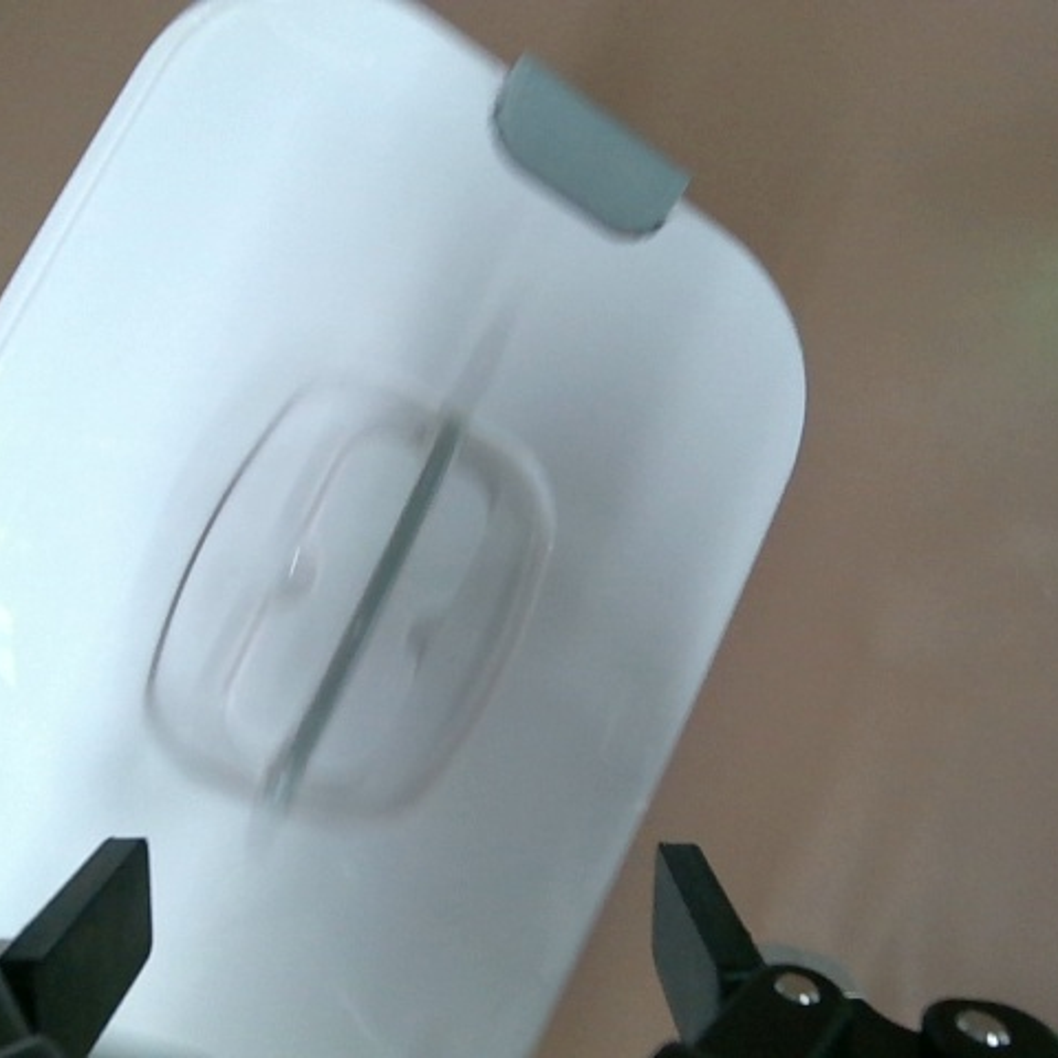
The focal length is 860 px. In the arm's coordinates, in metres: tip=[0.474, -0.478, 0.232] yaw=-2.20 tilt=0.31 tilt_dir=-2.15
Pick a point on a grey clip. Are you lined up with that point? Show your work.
Grey clip: at (571, 144)
Where the gripper would land: (330, 733)
Error right in the picture ≈ 0.081 m
Error up in the picture ≈ 0.175 m
Picture right, in the arm's axes = (cos(yaw), sin(yaw)) = (cos(-2.20), sin(-2.20)) = (-0.589, -0.808)
Picture up, in the arm's axes = (-sin(yaw), cos(yaw)) = (0.808, -0.589)
Move = error right × picture right + error up × picture up = 0.081 × (-0.589, -0.808) + 0.175 × (0.808, -0.589) = (0.094, -0.169) m
Target = tip + move = (0.474, -0.478) + (0.094, -0.169) = (0.568, -0.647) m
Length of the move = √(0.094² + (-0.169)²) = 0.193 m
Lined up (within 0.02 m)? 0.193 ≥ 0.02, so no
